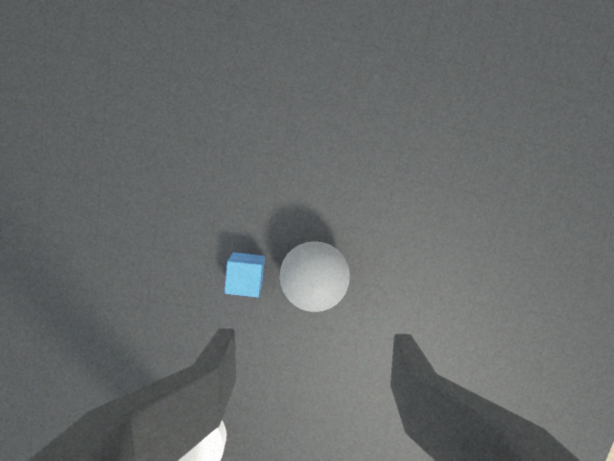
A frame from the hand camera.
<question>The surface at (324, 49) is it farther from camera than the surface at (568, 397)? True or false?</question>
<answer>False.</answer>
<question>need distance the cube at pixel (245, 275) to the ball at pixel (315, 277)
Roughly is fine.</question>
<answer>7 cm.</answer>
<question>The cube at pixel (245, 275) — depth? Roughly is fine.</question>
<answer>35 cm.</answer>
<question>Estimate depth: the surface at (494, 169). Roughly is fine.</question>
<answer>36 cm.</answer>
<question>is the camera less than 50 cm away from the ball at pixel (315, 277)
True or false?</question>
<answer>True.</answer>
